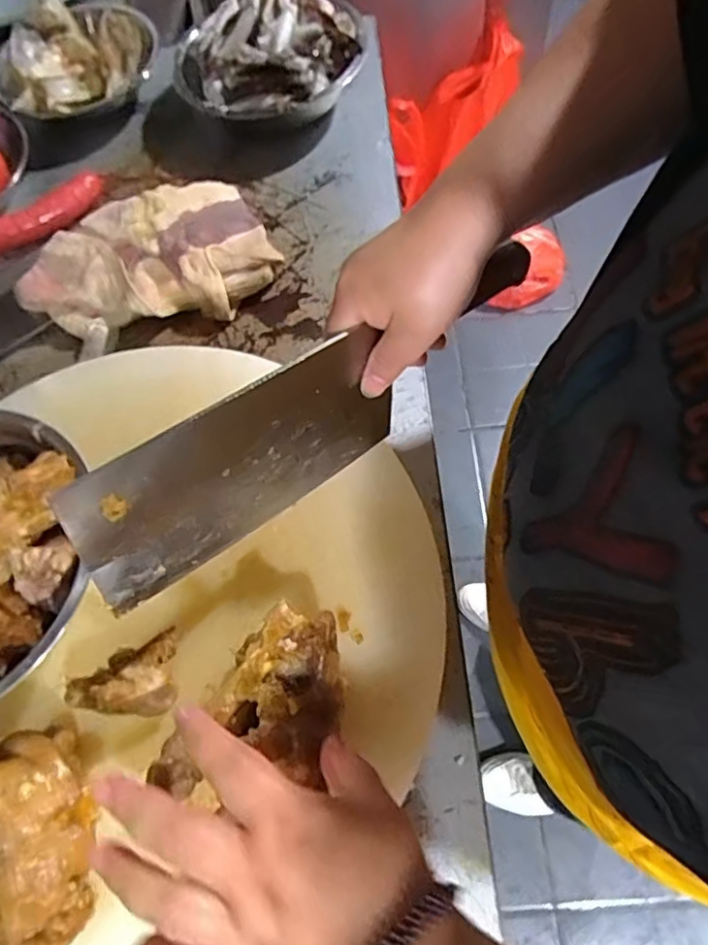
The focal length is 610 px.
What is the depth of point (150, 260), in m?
0.529
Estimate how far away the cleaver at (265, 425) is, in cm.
36.1
